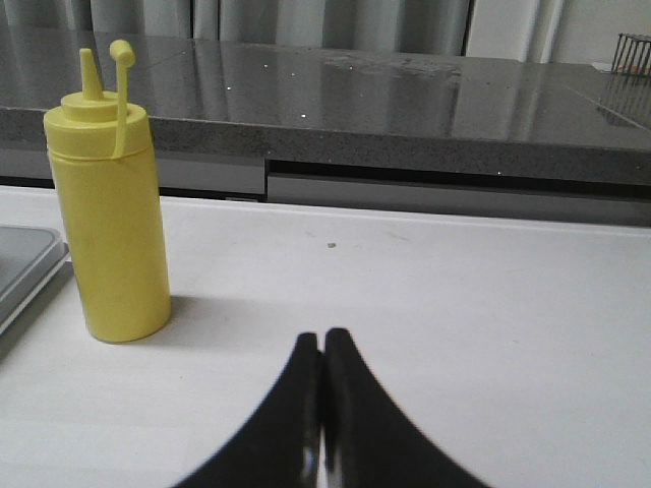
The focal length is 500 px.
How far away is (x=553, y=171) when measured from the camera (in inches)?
21.66

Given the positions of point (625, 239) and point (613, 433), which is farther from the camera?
point (625, 239)

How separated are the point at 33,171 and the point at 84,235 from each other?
356 mm

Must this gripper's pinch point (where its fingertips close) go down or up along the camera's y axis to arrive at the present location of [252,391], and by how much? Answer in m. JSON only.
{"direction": "down", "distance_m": 0.074}

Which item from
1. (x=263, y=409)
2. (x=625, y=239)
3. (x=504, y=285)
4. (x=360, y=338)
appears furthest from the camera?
(x=625, y=239)

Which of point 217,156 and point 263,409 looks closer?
point 263,409

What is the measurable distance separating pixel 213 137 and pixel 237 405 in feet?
1.07

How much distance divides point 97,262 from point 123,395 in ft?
0.29

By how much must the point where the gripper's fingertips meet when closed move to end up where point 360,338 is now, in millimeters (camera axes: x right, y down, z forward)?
(27, 50, 271)

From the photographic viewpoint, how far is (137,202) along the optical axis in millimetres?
322

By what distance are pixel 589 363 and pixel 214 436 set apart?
10.80 inches

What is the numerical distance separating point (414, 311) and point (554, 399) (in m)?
0.12

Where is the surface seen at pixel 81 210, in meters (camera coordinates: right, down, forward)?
(-0.149, -0.013, 0.312)

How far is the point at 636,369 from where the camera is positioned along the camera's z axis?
37.1cm

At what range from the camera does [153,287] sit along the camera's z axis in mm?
359

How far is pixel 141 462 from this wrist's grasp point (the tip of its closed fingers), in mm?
220

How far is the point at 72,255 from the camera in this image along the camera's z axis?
13.36 inches

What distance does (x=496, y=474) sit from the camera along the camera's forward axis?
28.8 cm

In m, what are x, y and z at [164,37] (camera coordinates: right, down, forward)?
(-0.338, -0.418, 1.081)

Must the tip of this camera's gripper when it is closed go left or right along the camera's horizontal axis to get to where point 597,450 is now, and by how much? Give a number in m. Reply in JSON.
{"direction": "right", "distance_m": 0.164}

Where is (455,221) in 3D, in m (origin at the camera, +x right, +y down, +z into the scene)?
(0.152, -0.013, 0.575)

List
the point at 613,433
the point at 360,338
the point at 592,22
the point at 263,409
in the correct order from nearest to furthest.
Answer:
the point at 263,409 < the point at 613,433 < the point at 360,338 < the point at 592,22

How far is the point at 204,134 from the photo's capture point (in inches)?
21.95

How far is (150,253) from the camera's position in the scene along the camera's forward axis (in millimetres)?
346

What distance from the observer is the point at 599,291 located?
46.2cm

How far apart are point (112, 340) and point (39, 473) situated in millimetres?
104

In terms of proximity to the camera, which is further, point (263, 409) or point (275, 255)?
point (275, 255)
